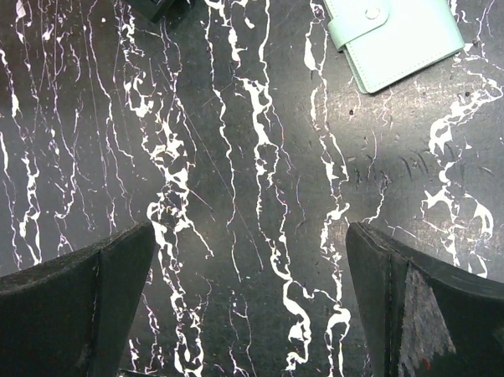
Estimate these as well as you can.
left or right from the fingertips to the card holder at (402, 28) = right
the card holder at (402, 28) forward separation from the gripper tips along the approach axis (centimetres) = 16.0
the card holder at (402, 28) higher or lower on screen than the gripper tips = higher
